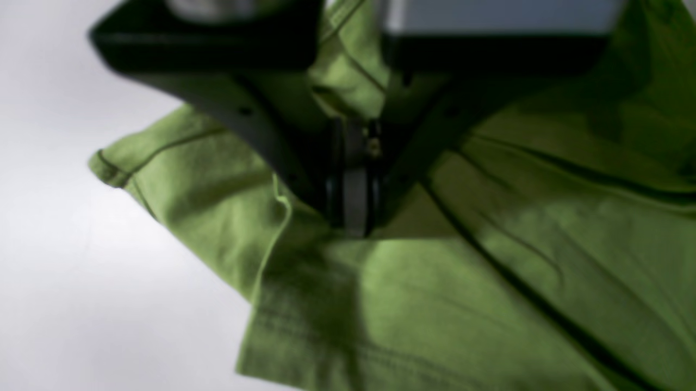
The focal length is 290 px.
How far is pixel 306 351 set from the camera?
0.11m

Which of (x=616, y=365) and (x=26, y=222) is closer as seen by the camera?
(x=616, y=365)

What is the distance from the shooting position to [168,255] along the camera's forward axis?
5.05 inches

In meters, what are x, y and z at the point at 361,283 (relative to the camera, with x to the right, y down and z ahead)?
(0.005, 0.036, 0.118)

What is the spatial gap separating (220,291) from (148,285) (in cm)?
3.3

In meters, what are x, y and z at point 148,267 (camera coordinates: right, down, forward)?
(-0.087, 0.031, 0.129)

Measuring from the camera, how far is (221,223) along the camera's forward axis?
12.6 centimetres

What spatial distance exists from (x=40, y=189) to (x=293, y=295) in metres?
0.14

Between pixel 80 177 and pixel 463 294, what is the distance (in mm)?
180

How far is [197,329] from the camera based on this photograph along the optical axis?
0.399 feet

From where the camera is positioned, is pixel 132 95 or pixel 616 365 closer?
pixel 616 365

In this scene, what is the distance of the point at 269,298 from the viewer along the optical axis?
0.362 ft

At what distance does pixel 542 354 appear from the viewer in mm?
104

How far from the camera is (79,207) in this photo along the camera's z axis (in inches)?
5.43

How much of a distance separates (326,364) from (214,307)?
5.2 centimetres

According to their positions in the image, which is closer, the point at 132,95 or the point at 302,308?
the point at 302,308

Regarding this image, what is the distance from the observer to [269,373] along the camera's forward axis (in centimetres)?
10.8
